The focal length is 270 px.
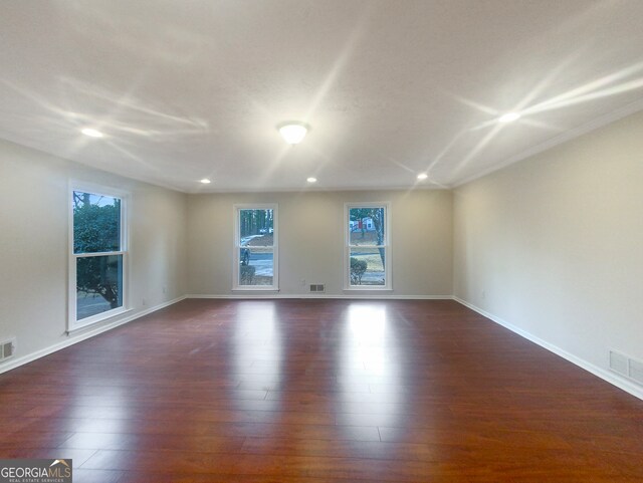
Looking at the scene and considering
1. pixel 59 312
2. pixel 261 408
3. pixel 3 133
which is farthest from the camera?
pixel 59 312

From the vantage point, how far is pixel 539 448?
171cm

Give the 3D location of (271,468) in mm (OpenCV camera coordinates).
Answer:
(-288, 1317, 1577)

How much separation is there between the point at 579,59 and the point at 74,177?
5026 millimetres

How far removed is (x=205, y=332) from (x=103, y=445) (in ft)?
6.87

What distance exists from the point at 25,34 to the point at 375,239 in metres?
5.42

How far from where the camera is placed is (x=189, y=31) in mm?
1378

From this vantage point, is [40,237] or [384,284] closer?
[40,237]

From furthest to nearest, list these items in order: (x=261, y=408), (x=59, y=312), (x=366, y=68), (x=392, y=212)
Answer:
(x=392, y=212)
(x=59, y=312)
(x=261, y=408)
(x=366, y=68)

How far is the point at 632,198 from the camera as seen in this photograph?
7.47 ft

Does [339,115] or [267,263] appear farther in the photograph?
[267,263]

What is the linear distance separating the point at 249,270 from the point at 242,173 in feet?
8.24

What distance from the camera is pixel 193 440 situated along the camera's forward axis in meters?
1.79

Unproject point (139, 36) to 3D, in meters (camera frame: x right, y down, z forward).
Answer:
(-0.95, -1.06, 1.41)

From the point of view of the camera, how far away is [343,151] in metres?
3.31

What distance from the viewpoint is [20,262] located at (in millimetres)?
2844

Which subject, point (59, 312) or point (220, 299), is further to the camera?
point (220, 299)

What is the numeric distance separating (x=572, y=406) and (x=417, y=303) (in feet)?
10.9

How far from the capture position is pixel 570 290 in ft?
9.44

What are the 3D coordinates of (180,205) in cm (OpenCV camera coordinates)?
(-303, -78, 584)

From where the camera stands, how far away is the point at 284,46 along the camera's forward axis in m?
1.49

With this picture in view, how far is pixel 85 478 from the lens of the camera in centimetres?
151

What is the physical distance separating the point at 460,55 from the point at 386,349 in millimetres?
2870
